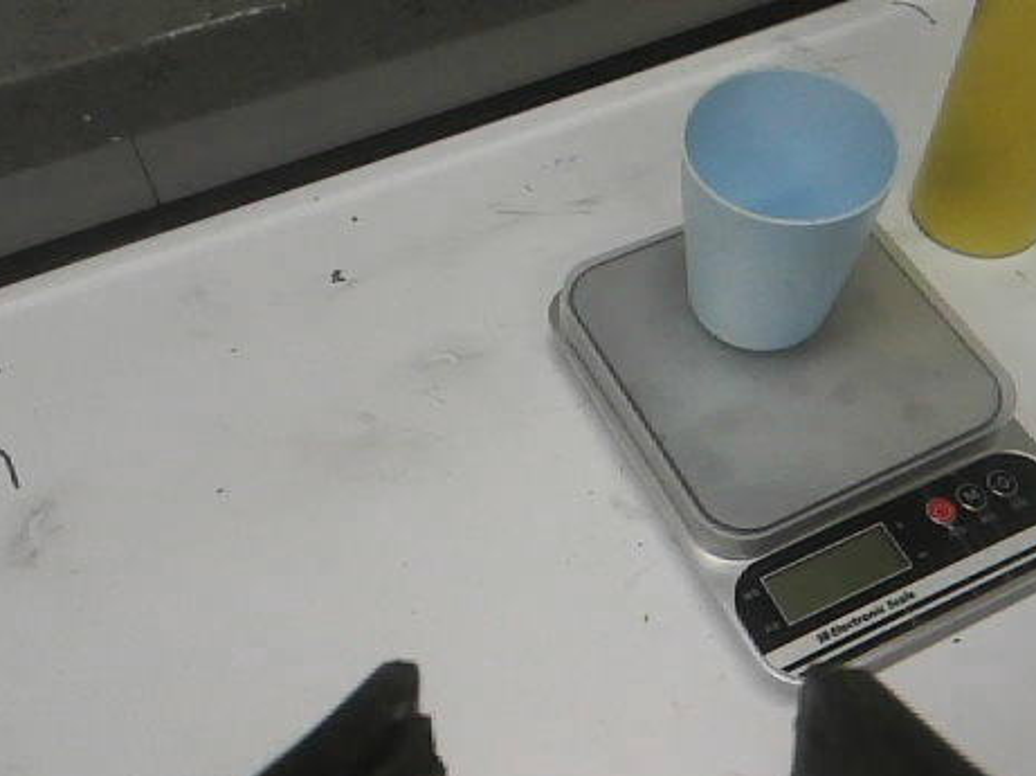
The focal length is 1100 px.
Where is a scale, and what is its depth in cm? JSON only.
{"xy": [859, 500], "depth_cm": 41.1}
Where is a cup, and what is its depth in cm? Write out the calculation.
Position in the image: (789, 151)
Edges: (788, 70), (788, 345)
Size in pixels = 345 - 70 = 275 px
True size ≈ 9.8 cm
Distance = focal length · true size / size in pixels = 1100 · 9.8 / 275 = 39.2 cm
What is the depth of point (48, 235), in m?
0.491
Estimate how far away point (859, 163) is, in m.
0.394
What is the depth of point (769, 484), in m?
0.405
